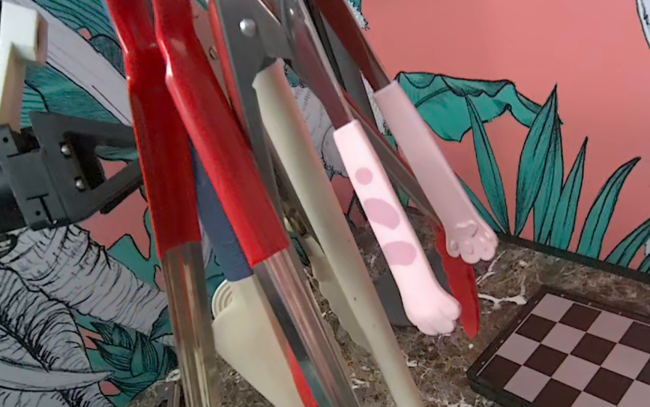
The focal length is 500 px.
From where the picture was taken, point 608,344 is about 43 cm away.
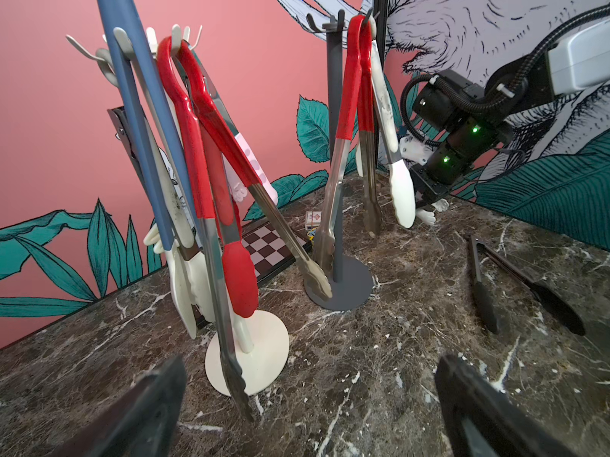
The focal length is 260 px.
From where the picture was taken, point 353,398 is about 37 cm away.
